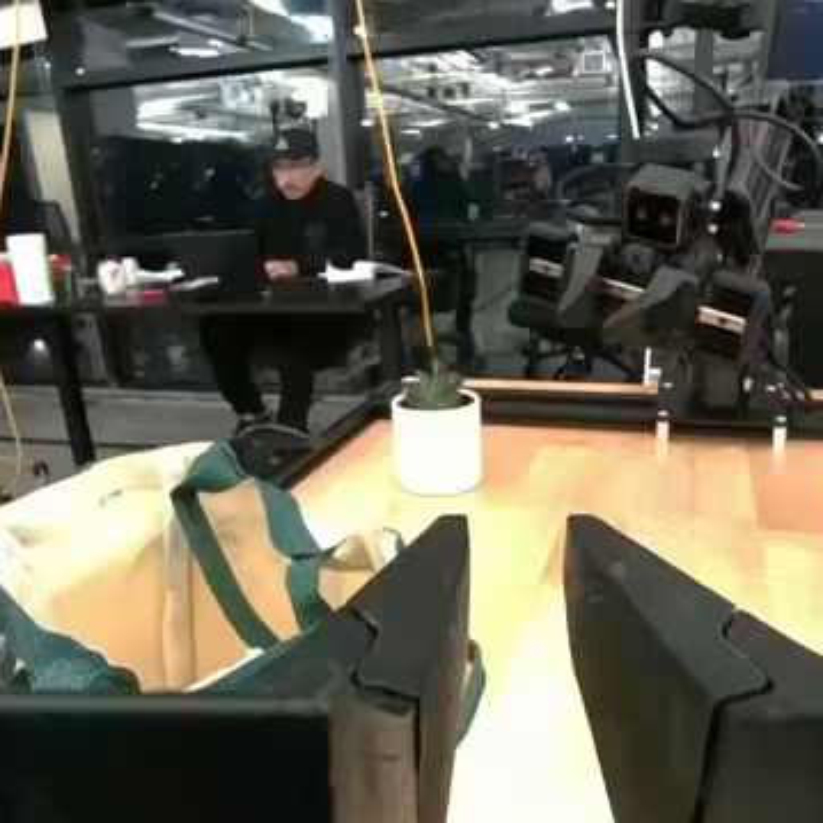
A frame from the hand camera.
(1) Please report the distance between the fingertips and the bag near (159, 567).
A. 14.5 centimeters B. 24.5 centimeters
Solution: B
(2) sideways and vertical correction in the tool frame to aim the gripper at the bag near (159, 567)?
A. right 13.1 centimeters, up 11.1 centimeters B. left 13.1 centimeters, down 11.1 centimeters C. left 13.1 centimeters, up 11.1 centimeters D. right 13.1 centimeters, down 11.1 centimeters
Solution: B
